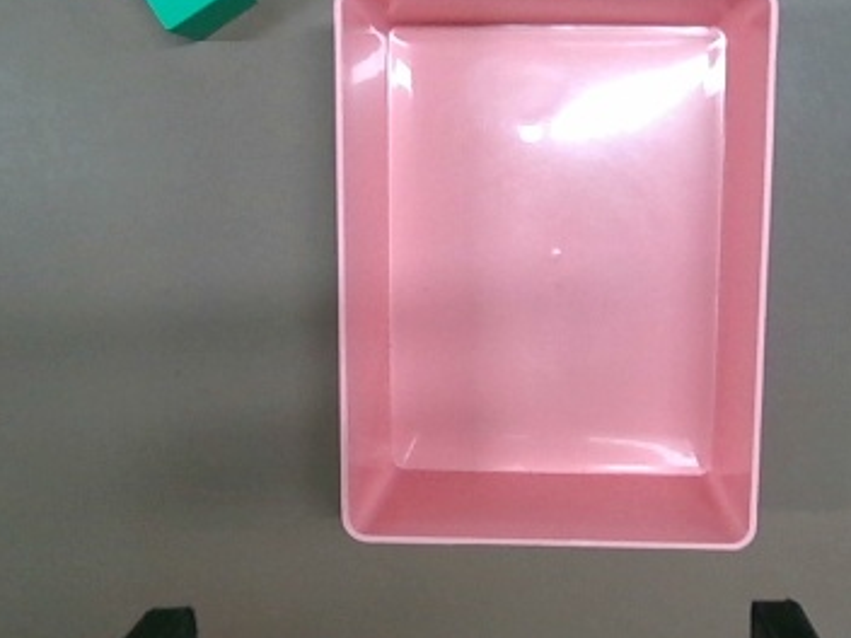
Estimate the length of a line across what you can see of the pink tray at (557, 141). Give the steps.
Real size ≈ 24.5 cm
Edges: (342, 261), (765, 265)
Size in pixels = √((765 - 342)² + (265 - 261)²) = 423 px
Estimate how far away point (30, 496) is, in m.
0.654
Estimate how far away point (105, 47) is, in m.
0.613
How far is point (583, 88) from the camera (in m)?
0.606
